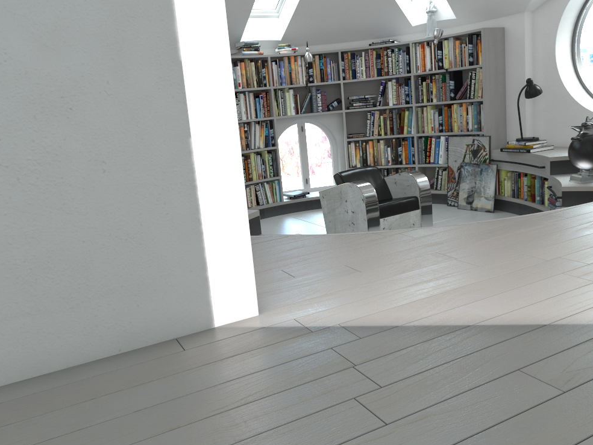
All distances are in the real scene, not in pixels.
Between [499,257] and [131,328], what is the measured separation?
1.49 metres

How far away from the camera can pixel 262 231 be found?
6.19 m

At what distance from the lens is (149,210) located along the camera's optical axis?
64.3 inches

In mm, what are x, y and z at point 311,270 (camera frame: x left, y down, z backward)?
(-66, 206, -2308)

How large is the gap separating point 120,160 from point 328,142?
109 ft

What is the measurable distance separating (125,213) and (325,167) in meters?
33.3

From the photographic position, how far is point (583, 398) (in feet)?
3.99

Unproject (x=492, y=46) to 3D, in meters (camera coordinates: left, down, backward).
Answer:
(-2.21, -1.99, -5.98)

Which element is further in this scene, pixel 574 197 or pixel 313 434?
pixel 574 197

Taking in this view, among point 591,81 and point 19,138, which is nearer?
point 19,138

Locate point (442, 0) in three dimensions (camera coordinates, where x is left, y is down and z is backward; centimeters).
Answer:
(-178, -269, -642)

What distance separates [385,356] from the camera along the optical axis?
149cm

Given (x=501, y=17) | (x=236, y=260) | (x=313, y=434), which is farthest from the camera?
(x=501, y=17)

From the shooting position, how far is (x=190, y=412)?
51.1 inches

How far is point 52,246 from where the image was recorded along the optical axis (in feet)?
5.00

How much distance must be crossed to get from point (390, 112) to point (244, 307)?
553 cm

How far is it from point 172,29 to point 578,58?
22.7m

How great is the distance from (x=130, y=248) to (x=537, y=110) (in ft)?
18.4

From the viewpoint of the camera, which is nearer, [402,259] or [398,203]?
[402,259]

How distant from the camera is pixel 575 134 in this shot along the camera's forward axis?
18.6 ft

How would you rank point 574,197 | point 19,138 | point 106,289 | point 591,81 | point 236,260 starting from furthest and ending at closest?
point 591,81 > point 574,197 > point 236,260 > point 106,289 > point 19,138

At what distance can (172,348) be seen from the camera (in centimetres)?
166

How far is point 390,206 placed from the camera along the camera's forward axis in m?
4.93
